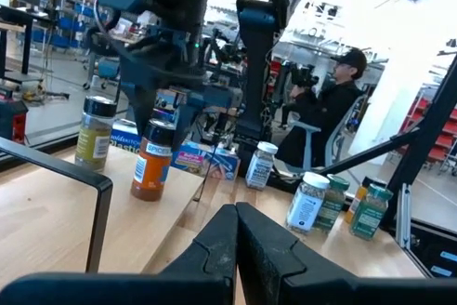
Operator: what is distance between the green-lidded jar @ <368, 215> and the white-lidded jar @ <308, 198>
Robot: Around 17 cm, point to point.
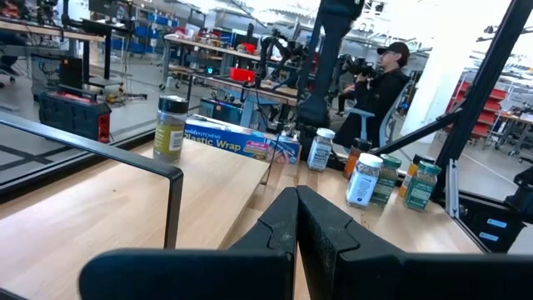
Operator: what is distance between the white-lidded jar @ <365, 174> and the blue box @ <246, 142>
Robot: Around 29 cm, point to point.
